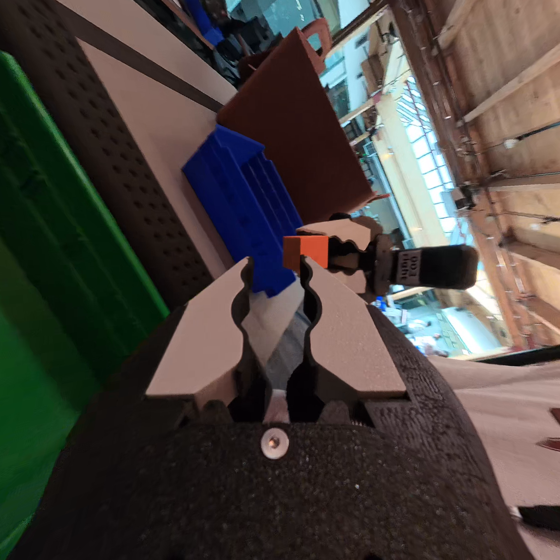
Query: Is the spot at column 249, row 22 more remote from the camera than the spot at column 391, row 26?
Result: No.
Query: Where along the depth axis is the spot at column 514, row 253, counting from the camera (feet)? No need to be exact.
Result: ~13 ft.
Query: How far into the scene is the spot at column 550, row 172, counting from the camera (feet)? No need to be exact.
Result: ~10 ft.
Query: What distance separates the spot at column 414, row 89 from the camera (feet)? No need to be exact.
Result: ~16 ft.
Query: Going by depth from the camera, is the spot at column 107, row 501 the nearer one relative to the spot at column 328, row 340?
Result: Yes.
